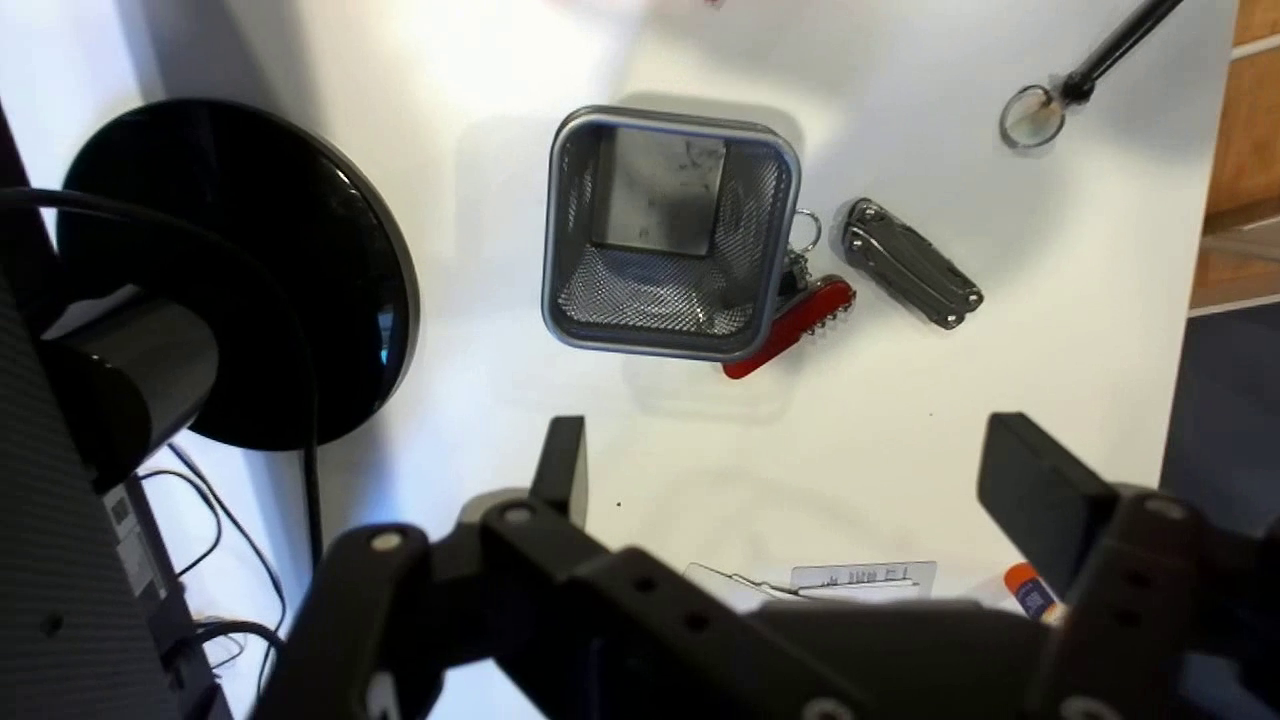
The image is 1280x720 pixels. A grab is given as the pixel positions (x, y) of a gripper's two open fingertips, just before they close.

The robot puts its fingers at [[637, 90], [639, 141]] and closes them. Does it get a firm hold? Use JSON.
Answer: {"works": true}

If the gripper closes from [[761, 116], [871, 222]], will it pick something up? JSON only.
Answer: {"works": false, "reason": "slips"}

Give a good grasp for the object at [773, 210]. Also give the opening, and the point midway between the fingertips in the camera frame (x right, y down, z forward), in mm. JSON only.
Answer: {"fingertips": [[523, 215], [611, 230]], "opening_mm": 45, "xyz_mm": [-39, -71, 373]}

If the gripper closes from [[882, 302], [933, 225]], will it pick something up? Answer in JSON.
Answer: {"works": true}

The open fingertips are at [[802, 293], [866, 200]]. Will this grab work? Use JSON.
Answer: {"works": false, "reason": "slips"}

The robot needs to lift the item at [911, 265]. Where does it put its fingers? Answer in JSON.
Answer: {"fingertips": [[870, 302], [937, 222]]}

